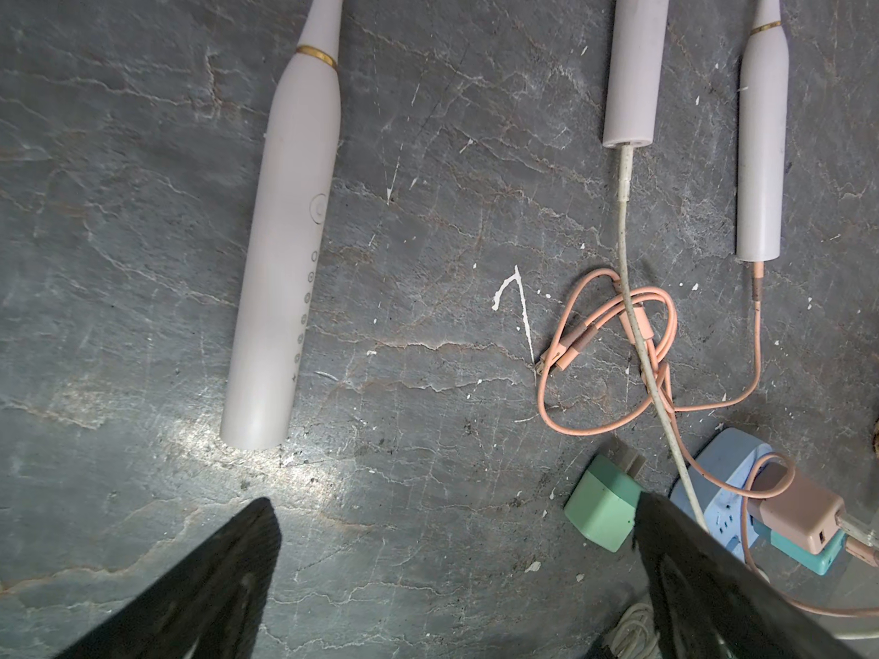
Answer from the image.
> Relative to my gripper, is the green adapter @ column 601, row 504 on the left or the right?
Right.
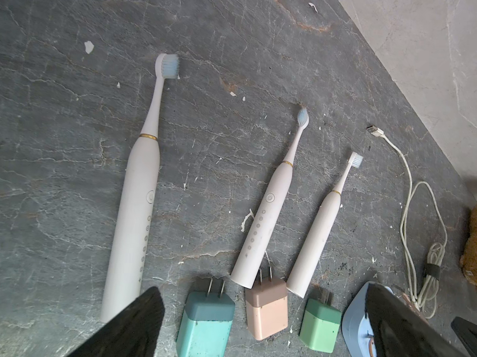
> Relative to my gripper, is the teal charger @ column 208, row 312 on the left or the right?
Left.
